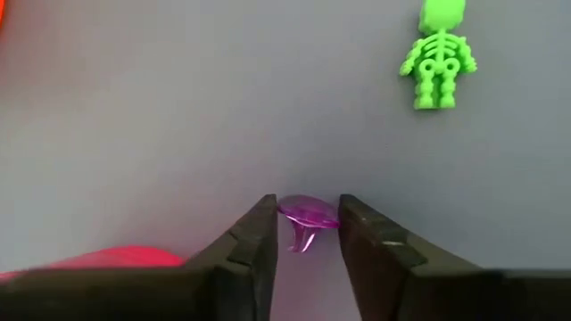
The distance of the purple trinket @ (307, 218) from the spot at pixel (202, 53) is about 7.3 cm.
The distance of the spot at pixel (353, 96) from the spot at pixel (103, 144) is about 10.6 cm.
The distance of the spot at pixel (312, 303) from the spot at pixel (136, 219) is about 8.1 cm.
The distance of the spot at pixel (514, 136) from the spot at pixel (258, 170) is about 8.5 cm.
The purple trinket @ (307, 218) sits 10.2 cm from the camera.
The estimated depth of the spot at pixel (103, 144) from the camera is 12.4 cm.
